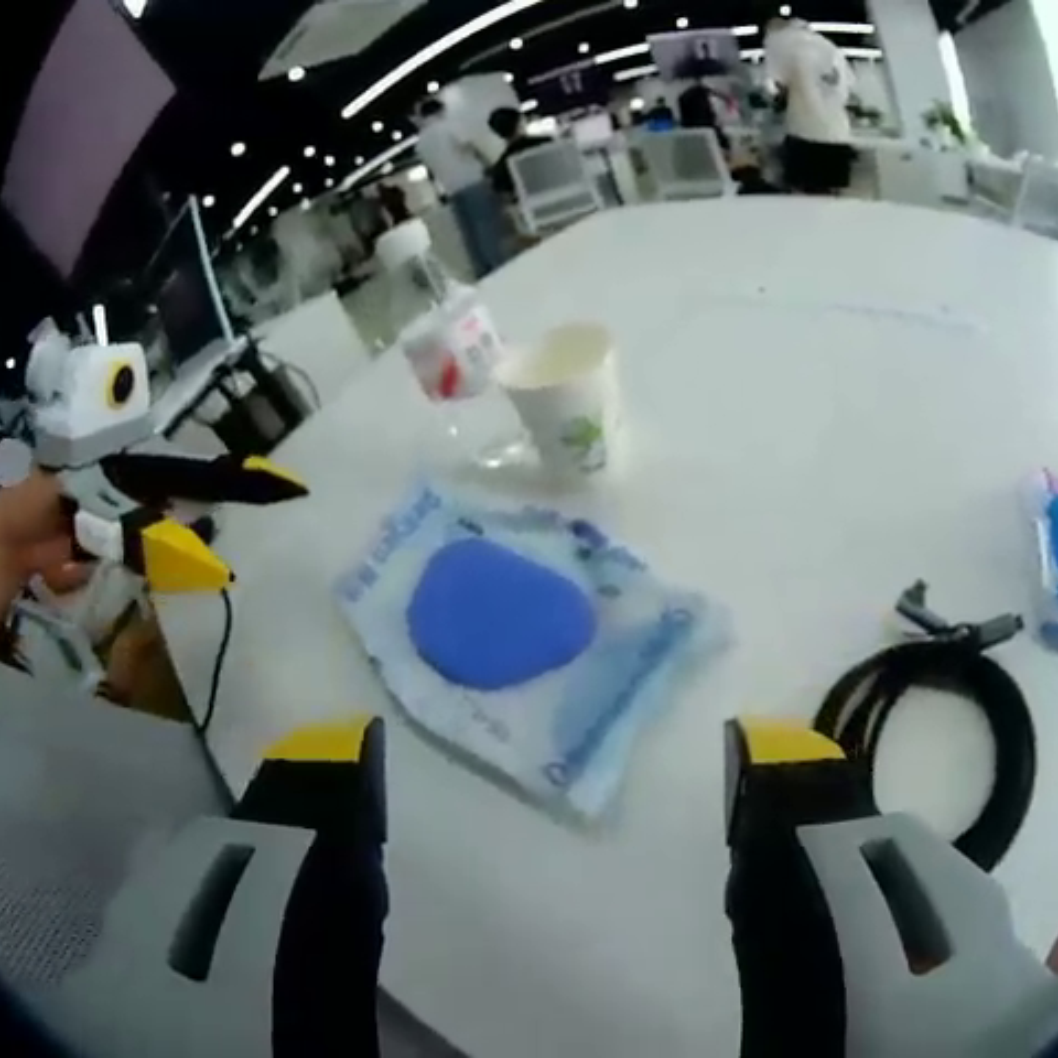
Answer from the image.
If the camera's axes are x right, y down, z forward, what are the coordinates of the blue tissue packet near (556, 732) relative to the camera, in centimetres? Answer: (0.3, 8.5, 17.4)
Along the camera axes (x right, y down, z forward), how far is the white paper cup from the camera in each direction? Give signed values in centimetres. Answer: (0.7, -6.6, 22.4)
Relative to the camera, where is the bottle? Axes are x right, y down, z forward; units are centimetres. Answer: (-6.2, -11.2, 25.6)
